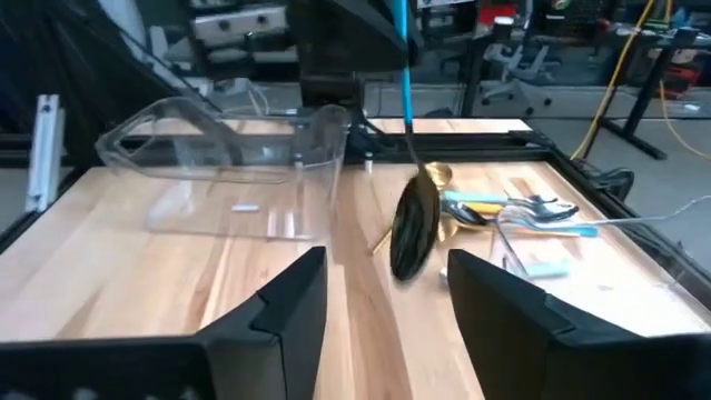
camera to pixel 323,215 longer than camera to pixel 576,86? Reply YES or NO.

NO

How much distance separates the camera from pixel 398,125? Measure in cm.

68 centimeters

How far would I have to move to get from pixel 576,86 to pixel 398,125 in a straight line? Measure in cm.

345 centimeters

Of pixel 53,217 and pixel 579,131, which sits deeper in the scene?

Pixel 579,131

